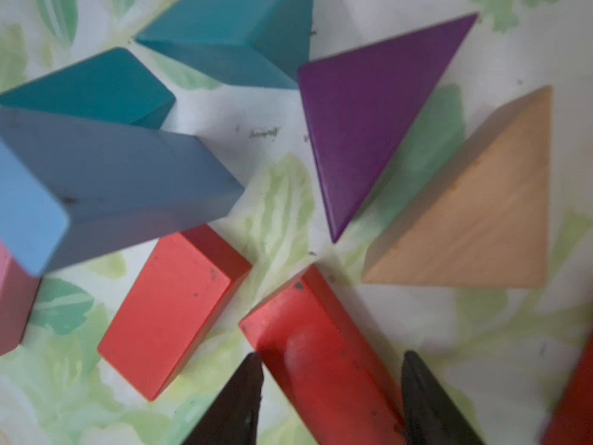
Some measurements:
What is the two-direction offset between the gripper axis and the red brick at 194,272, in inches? To line the gripper up with the red brick at 194,272 in its own frame, it should move 1.9 in left and 0.9 in up.
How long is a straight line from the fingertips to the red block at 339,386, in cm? The red block at 339,386 is located 0.6 cm from the end effector's fingertips.
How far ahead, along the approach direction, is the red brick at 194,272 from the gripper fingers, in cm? The gripper's remaining advance to be level with the red brick at 194,272 is 1.6 cm.
